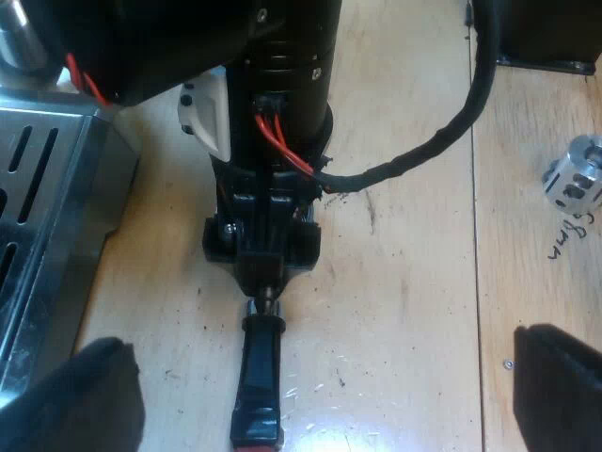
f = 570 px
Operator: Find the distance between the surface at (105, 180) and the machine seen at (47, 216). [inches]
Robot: 1.8
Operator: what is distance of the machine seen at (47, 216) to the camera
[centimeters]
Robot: 31.6
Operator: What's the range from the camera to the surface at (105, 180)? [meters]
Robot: 0.351
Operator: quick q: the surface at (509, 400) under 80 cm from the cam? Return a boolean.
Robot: true
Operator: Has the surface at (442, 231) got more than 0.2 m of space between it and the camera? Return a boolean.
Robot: true
